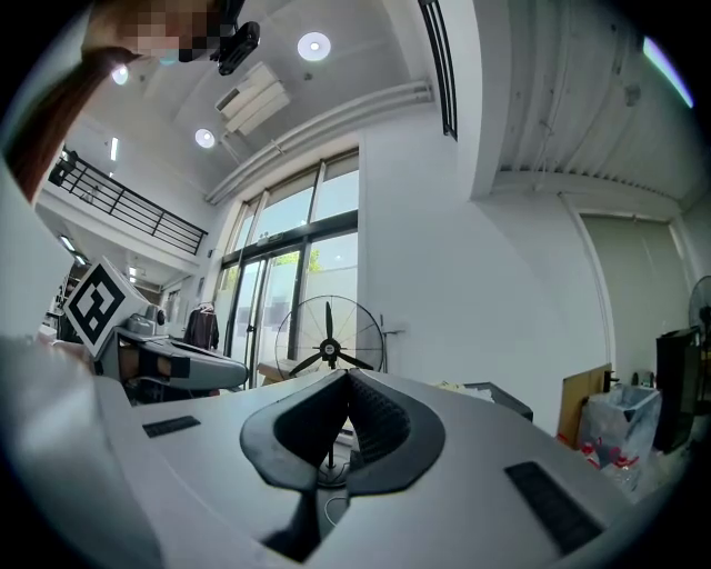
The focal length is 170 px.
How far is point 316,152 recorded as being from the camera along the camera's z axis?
105.79 inches

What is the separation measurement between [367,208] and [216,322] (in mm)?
3062

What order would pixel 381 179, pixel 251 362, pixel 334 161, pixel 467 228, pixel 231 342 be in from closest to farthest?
pixel 467 228
pixel 381 179
pixel 251 362
pixel 231 342
pixel 334 161

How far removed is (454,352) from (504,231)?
112.0 cm

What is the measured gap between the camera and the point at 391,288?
54.41 inches

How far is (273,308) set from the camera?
7.332 feet

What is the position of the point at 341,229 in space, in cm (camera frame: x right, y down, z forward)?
(-14.8, -74.8, 213.4)

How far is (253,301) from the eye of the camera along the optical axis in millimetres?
2401

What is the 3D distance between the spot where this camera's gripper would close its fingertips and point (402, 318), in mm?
1255

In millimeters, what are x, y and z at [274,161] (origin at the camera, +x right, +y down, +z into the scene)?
(-1677, -2693, 2943)

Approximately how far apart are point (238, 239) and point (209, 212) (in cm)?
164.7

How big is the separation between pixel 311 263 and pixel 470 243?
6.022 ft

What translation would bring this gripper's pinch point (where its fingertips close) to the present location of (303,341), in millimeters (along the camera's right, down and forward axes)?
(-557, 583, 1737)

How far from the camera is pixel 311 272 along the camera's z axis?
216.9 centimetres

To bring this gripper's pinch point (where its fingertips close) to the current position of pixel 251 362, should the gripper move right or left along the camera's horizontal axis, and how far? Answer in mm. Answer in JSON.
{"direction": "left", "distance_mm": 1452}

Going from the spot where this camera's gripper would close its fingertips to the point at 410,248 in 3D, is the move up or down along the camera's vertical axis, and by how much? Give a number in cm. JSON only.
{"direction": "up", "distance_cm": 38.8}

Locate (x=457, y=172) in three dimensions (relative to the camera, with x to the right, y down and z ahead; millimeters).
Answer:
(1118, -1221, 1430)

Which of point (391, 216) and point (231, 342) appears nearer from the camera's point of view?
point (391, 216)

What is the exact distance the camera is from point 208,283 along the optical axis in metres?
2.901

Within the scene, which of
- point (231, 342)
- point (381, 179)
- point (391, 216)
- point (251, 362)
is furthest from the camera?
point (231, 342)

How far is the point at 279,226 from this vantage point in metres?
2.761

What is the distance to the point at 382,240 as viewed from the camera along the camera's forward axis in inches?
60.59

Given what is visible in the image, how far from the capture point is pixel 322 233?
2.238 metres

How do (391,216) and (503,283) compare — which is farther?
(391,216)

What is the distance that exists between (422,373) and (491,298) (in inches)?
30.35

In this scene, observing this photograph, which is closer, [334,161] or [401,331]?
[401,331]

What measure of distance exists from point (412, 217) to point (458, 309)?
0.928m
